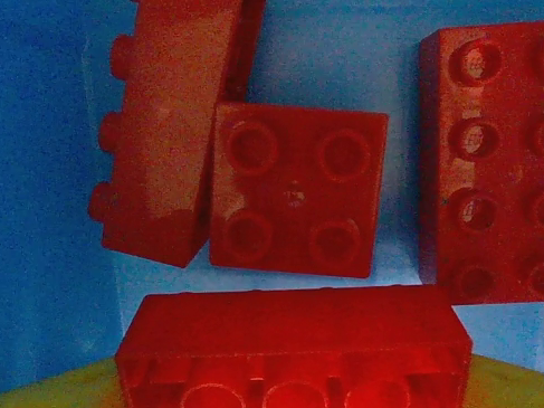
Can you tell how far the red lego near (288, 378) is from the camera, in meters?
0.078 m
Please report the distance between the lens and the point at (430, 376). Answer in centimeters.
8.3 cm
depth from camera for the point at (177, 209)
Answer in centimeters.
9.1 cm
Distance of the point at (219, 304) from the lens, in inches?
3.6 in
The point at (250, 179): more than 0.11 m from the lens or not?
no
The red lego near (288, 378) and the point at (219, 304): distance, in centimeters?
2.1 cm
